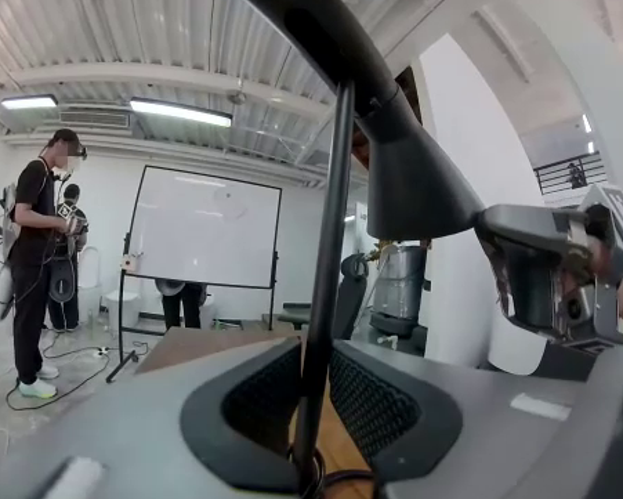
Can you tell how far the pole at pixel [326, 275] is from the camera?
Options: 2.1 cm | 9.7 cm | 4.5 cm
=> 9.7 cm
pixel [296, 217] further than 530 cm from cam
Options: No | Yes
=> No
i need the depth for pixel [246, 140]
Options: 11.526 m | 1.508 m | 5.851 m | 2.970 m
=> 2.970 m
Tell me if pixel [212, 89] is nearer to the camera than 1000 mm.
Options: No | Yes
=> No
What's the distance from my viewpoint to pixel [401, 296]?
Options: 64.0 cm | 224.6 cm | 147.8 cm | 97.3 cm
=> 224.6 cm
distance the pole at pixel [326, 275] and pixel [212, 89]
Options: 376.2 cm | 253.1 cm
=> 253.1 cm
